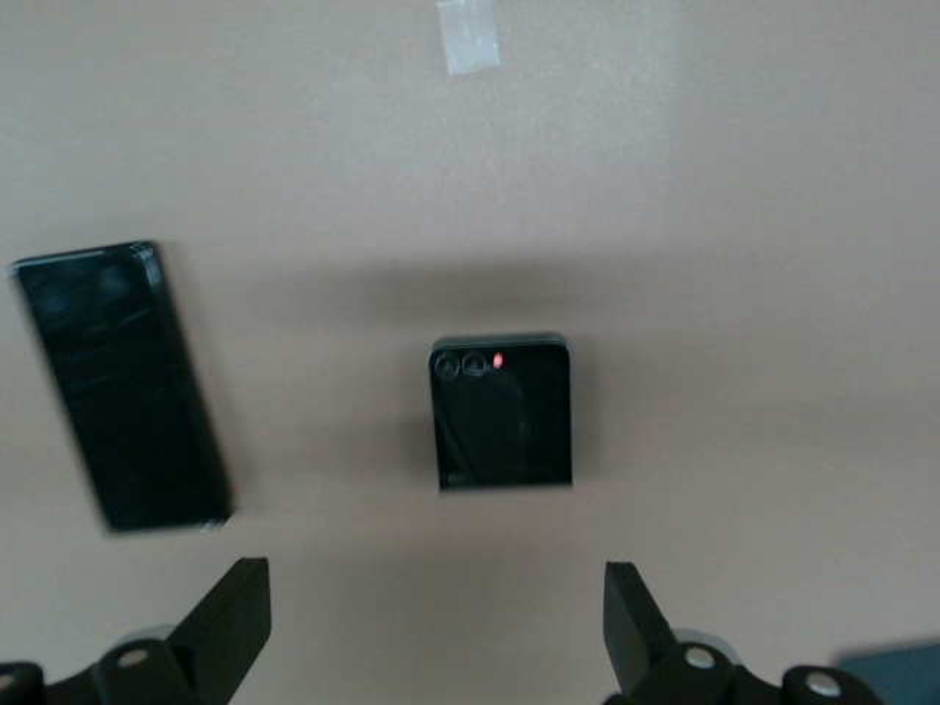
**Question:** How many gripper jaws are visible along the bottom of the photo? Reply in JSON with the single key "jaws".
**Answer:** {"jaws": 2}

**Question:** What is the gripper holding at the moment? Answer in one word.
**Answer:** Nothing

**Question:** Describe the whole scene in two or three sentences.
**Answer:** Two glossy black devices lie on a plain beige surface: a tilted, longer one at the left and a squarish one with two camera lenses near the middle. A pale, translucent strip that looks like tape is at the top, and part of a dark bluish object shows in the bottom right corner. The open black jaws of a gripper reach in from the bottom edge.

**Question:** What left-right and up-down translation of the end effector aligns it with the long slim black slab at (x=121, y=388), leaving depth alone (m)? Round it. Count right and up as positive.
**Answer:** -0.18, 0.03

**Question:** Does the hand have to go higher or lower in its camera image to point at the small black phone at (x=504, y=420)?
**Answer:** up

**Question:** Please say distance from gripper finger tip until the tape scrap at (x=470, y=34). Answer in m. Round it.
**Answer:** 0.22

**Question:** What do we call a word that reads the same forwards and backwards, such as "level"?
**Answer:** A word that reads the same in both directions is called a palindrome.

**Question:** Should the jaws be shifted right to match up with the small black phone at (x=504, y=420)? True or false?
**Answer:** true

